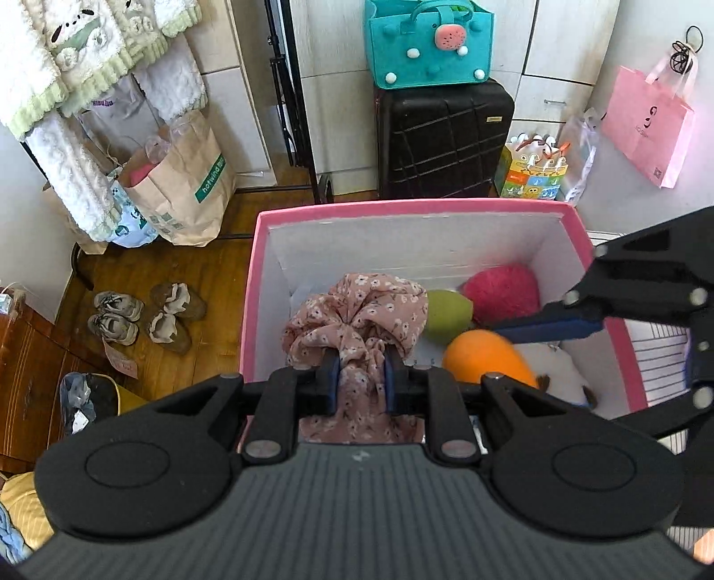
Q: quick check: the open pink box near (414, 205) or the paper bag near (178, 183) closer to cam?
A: open pink box
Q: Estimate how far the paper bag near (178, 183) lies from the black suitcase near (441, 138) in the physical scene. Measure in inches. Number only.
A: 27
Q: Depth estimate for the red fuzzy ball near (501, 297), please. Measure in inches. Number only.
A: 9
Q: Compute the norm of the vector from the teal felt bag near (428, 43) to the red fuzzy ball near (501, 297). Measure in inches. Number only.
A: 25
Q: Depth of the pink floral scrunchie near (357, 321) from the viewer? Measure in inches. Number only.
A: 6
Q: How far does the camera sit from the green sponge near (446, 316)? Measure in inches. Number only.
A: 9
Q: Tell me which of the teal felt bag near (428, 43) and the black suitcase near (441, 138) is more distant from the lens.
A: black suitcase
